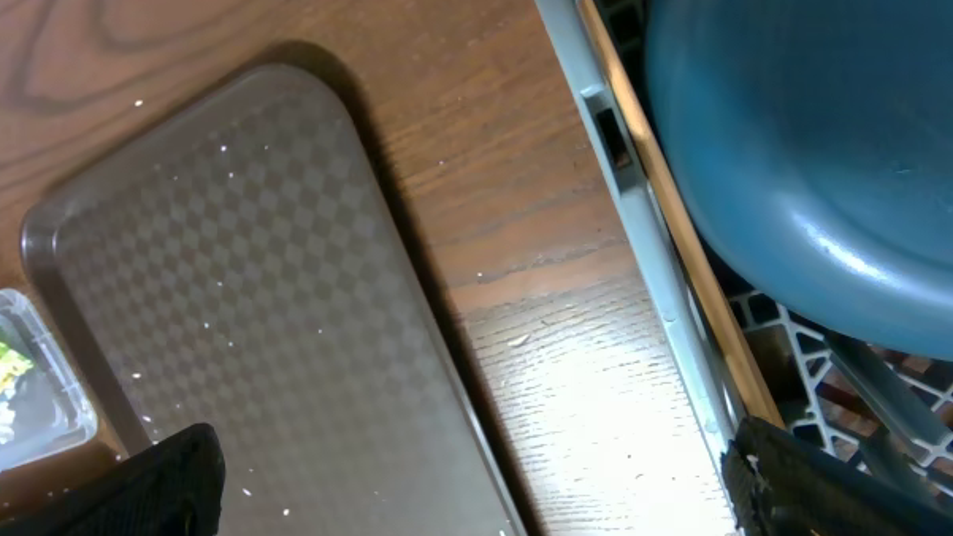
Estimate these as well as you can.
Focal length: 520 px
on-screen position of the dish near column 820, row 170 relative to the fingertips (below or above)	above
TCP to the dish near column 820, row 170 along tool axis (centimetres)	6.4
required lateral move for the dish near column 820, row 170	right
